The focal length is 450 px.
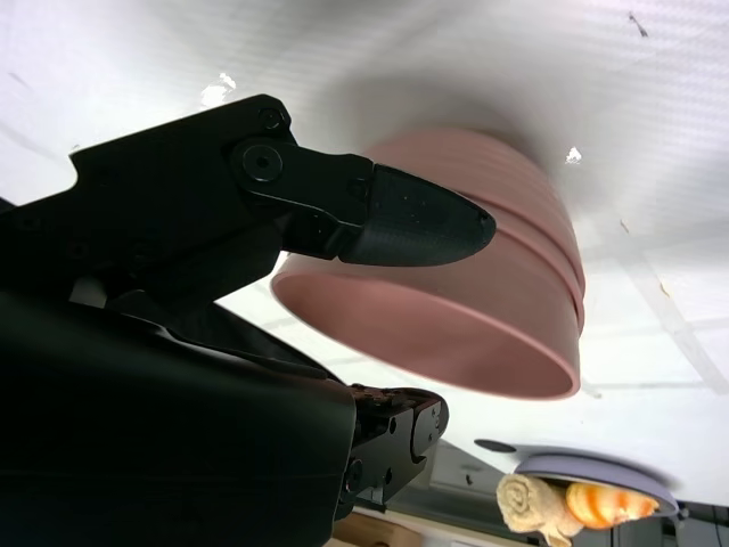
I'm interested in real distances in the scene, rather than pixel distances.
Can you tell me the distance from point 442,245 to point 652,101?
0.120 metres

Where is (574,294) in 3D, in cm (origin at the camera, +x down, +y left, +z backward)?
(0.6, -6.9, -14.9)

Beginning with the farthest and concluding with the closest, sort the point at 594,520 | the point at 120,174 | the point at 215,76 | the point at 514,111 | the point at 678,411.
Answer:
1. the point at 594,520
2. the point at 678,411
3. the point at 215,76
4. the point at 514,111
5. the point at 120,174

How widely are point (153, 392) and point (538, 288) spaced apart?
0.371ft

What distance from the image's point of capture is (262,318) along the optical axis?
1.538ft

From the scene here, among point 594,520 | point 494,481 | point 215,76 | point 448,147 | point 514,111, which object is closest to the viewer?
point 448,147

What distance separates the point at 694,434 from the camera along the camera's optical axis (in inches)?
15.81

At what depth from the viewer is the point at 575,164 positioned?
0.195 metres

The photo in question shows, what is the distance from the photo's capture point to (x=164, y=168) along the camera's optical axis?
0.076 metres

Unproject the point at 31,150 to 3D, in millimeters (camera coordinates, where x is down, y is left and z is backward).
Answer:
(-90, 241, -318)

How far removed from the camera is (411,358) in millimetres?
221

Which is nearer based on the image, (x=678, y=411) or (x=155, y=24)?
(x=155, y=24)

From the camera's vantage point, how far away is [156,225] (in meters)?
0.073

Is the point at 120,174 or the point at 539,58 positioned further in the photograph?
the point at 539,58

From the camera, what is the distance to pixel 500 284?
0.128 meters

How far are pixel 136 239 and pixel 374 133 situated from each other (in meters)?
0.162

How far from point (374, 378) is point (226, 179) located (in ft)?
1.712

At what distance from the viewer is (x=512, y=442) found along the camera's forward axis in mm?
585

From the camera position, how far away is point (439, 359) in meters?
0.220

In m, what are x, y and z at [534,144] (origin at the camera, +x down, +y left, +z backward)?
(-0.057, -0.072, -0.194)

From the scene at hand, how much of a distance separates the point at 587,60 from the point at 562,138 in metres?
0.035

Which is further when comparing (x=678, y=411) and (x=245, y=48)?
(x=678, y=411)
